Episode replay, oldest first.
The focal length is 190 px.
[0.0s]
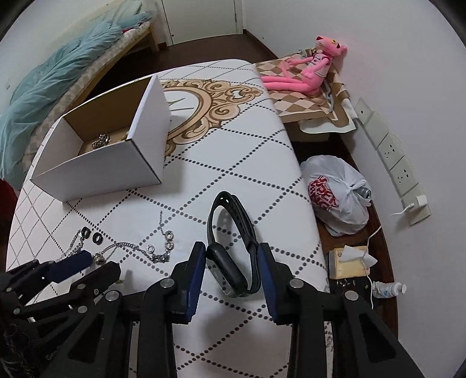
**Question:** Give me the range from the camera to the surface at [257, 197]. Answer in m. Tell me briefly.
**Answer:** Somewhere near 0.175m.

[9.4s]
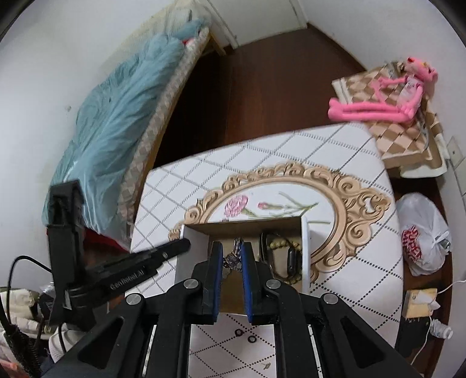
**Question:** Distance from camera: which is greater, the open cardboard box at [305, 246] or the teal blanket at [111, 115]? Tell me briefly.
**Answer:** It's the teal blanket.

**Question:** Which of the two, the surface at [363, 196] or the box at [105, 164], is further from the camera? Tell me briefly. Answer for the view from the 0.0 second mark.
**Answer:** I think the surface at [363, 196].

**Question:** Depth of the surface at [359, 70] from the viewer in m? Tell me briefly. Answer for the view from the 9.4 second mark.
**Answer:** The surface at [359, 70] sits about 0.861m away.

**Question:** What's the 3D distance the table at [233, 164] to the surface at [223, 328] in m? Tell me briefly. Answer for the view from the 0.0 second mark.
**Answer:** Somewhere around 0.157m.

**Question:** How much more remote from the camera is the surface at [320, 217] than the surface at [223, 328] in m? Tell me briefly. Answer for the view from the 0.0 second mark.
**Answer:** 0.427m.

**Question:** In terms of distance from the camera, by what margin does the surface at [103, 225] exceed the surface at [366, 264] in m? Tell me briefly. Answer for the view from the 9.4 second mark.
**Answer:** Roughly 0.266m farther from the camera.

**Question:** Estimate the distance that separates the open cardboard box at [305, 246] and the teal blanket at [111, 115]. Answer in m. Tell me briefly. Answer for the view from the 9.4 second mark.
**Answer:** Best guess: 0.870m.

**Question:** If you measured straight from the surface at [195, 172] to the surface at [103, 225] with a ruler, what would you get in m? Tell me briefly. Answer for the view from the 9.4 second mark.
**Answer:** That's roughly 0.339m.

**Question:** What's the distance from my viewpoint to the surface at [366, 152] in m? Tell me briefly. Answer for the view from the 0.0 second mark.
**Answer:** Close to 0.529m.

